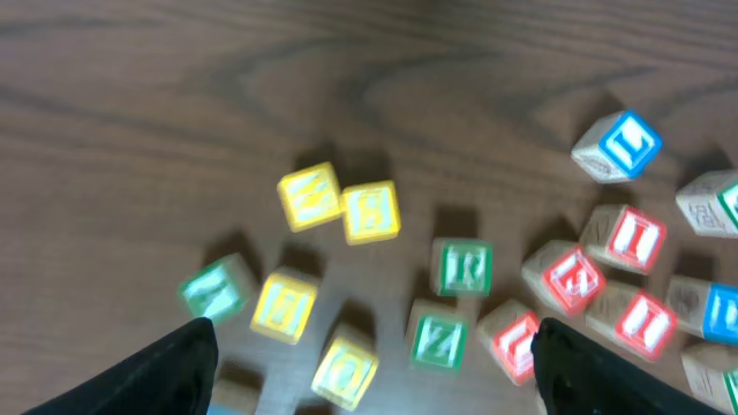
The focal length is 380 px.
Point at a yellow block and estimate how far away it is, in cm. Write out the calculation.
Pixel: (288, 293)
Edges: (273, 337), (294, 278)
Size in the image = √((294 − 273)² + (337 − 278)²) = 63 px
Physical size ≈ 3.6 cm
Distance = focal length × physical size ÷ size in the image = 380 × 3.6 ÷ 63 = 21.7 cm
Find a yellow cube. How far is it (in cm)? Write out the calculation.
Pixel: (308, 190)
Edges: (284, 206), (338, 187)
Size in the image = √((338 − 284)² + (206 − 187)²) = 57 px
Physical size ≈ 3.3 cm
Distance = focal length × physical size ÷ size in the image = 380 × 3.3 ÷ 57 = 22.0 cm
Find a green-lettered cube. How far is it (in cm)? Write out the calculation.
Pixel: (462, 255)
Edges: (462, 239), (462, 295)
Size in the image = 295 − 239 = 56 px
Physical size ≈ 3.3 cm
Distance = focal length × physical size ÷ size in the image = 380 × 3.3 ÷ 56 = 22.4 cm
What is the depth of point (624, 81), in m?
0.25
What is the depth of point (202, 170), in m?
0.24
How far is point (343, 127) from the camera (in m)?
0.25
